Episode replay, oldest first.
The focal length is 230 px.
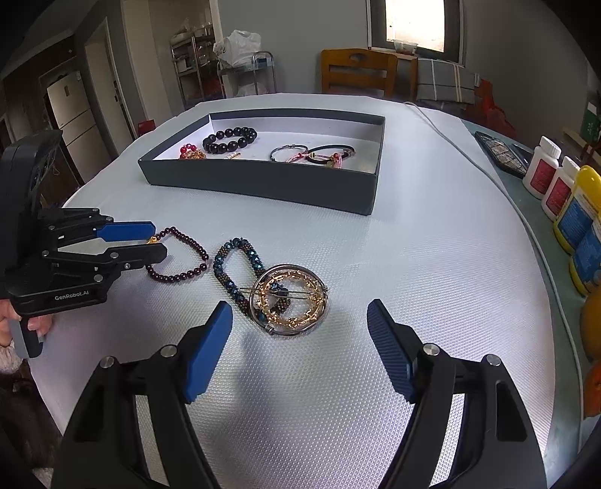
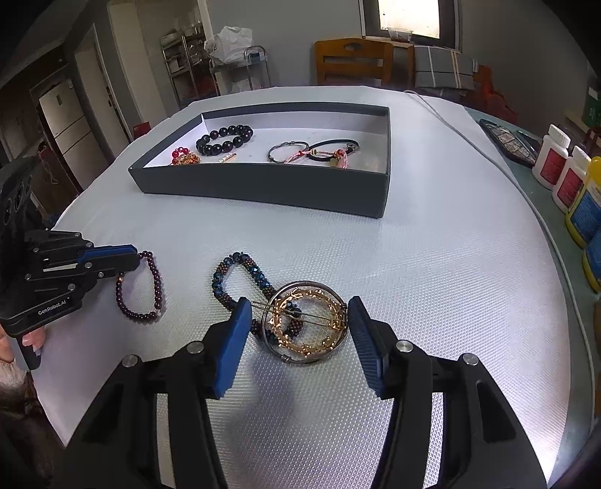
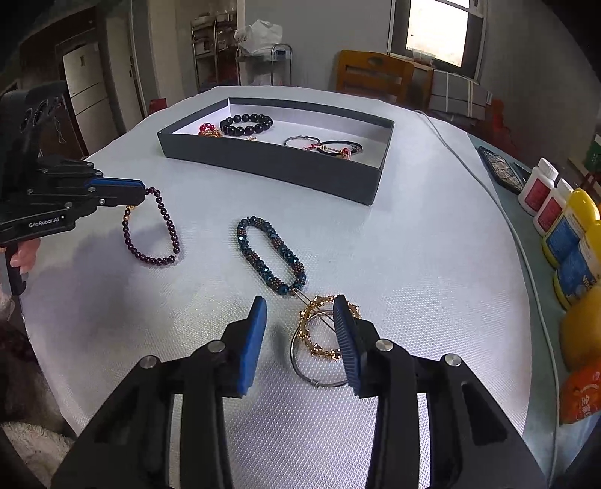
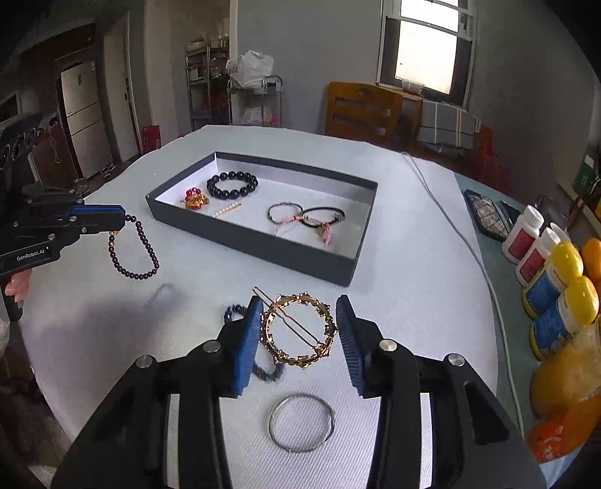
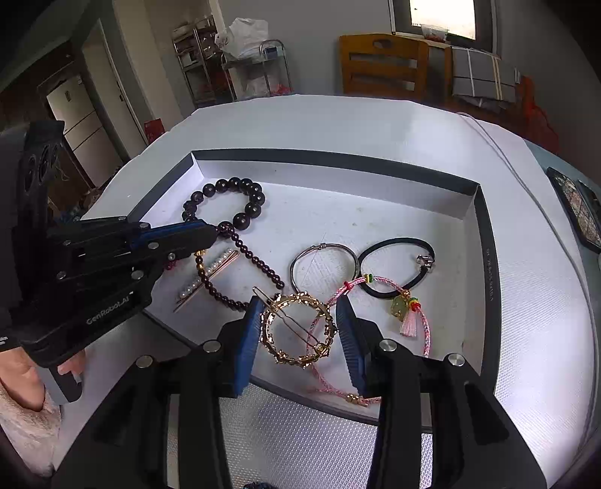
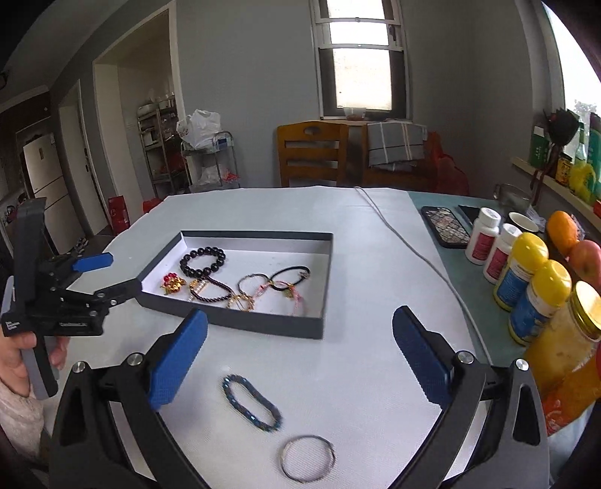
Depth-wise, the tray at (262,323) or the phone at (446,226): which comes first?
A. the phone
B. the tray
B

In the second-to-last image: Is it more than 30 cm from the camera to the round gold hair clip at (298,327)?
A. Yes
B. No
B

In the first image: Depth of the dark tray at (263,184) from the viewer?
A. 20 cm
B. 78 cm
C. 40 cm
A

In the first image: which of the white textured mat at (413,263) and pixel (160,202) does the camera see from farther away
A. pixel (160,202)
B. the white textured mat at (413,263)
A

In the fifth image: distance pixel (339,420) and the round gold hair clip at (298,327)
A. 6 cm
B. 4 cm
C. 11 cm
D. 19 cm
A

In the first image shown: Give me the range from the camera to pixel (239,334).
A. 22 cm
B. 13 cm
B

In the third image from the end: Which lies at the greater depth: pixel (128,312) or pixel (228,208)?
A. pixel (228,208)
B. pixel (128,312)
A

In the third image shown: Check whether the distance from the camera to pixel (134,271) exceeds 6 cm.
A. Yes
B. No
A

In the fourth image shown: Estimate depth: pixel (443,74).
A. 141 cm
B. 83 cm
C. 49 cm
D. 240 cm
B

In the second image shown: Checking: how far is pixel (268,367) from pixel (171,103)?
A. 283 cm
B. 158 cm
A

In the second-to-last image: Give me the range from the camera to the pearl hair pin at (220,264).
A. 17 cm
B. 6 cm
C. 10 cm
A

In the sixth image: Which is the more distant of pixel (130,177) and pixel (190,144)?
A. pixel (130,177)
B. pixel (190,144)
A

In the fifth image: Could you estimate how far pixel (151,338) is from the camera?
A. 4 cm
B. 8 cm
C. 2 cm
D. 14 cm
D

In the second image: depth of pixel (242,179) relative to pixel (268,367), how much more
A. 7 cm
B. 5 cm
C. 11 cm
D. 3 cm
A

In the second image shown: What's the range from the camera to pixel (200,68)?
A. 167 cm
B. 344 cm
A

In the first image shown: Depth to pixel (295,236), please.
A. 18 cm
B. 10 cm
A

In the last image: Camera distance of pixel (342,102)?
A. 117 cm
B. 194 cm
A

